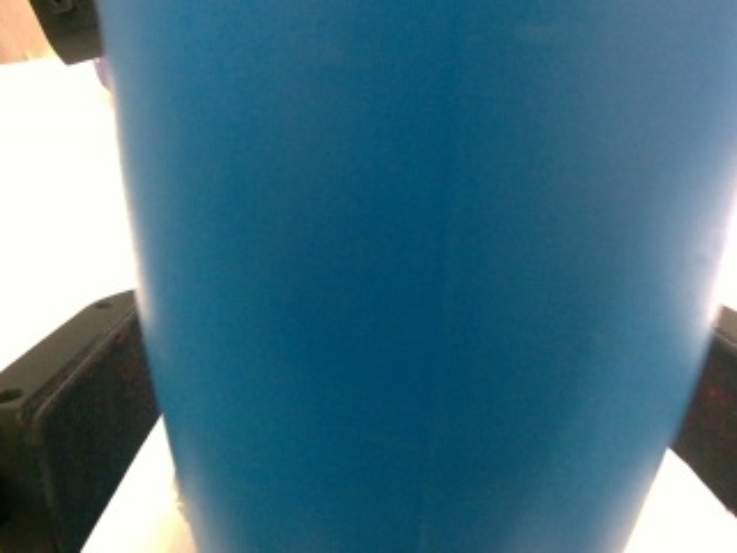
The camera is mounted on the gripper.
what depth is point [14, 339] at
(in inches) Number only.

6.0

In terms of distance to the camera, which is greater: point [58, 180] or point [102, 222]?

point [58, 180]

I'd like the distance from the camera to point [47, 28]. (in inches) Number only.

7.2

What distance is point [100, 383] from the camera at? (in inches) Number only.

2.7

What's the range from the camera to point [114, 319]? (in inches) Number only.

3.0

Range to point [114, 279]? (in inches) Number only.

7.1

